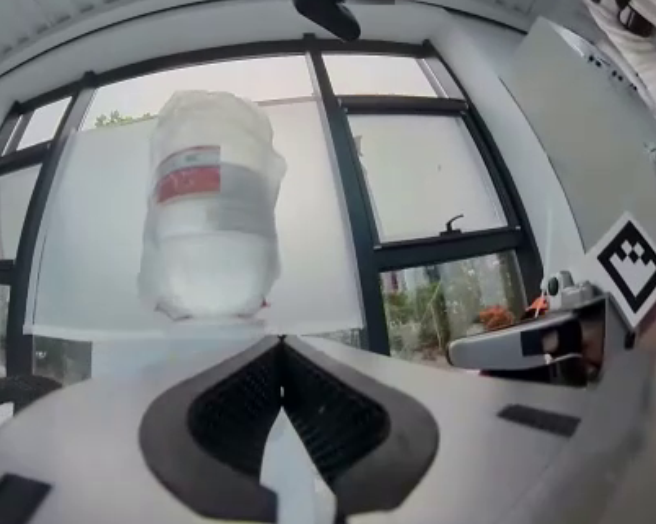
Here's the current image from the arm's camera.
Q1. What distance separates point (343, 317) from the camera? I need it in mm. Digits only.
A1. 989

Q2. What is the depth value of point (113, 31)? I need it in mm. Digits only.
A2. 747

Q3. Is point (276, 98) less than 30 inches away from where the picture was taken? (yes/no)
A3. no

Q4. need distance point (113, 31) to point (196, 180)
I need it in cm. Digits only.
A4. 173.8

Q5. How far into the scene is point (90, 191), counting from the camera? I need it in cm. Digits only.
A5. 89.1

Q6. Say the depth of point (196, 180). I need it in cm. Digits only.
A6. 34.7

